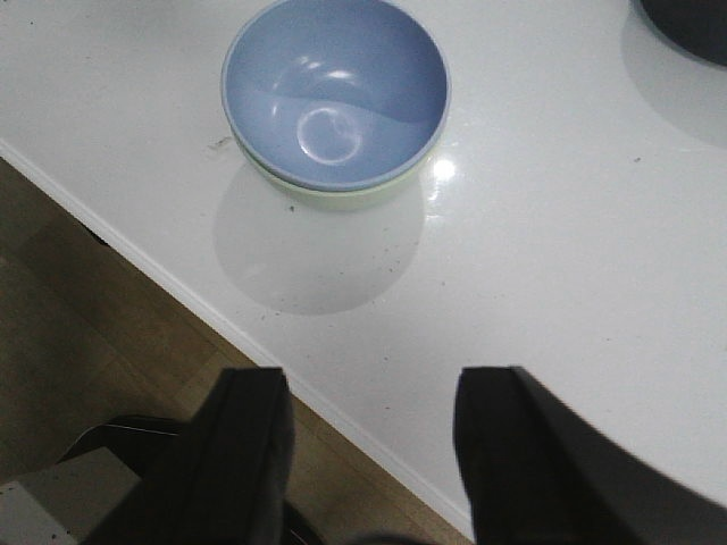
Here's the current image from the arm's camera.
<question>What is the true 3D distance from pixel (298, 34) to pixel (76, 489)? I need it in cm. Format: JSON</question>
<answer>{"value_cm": 68.0}</answer>
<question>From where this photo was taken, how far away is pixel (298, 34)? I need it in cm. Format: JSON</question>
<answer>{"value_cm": 36.3}</answer>
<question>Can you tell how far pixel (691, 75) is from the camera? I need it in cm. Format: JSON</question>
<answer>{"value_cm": 42.8}</answer>
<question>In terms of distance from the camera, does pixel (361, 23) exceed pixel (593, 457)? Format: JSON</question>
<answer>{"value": true}</answer>
